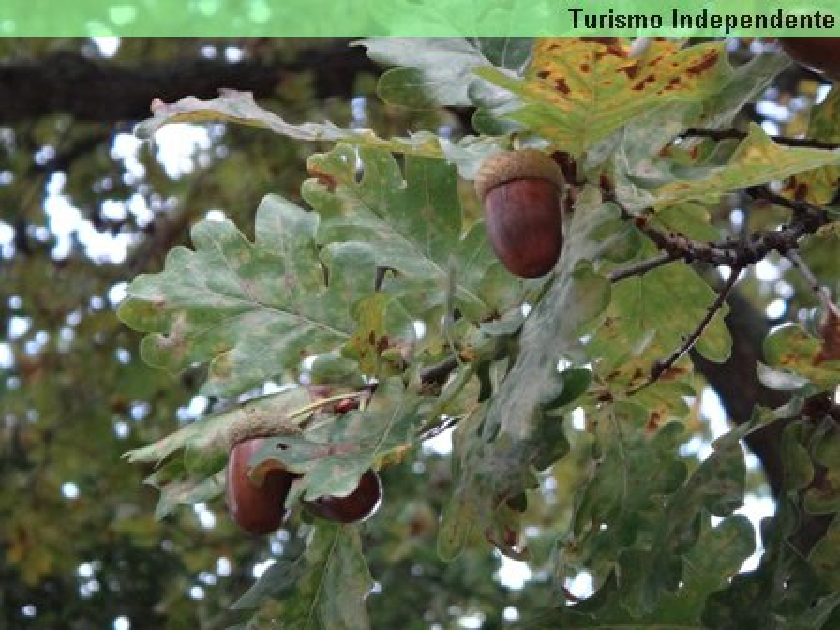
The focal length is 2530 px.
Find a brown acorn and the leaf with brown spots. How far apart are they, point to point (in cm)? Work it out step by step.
Brown acorn: at (522, 209), depth ~ 54.7 cm
Leaf with brown spots: at (606, 85), depth ~ 54.1 cm
Offset across the image ~ 3.2 cm
Depth offset = 54.7 - 54.1 = 0.6 cm
Total distance = sqrt(offset across the image**2 + depth offset**2) = sqrt(3.2**2 + 0.6**2) = 3.3 cm
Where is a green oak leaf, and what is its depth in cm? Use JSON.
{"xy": [529, 387], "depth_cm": 54.0}
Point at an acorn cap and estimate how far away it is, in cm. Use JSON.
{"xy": [516, 169], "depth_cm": 55.4}
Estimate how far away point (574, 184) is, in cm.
57.5
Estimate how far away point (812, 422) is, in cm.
60.3
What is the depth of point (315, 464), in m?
0.572
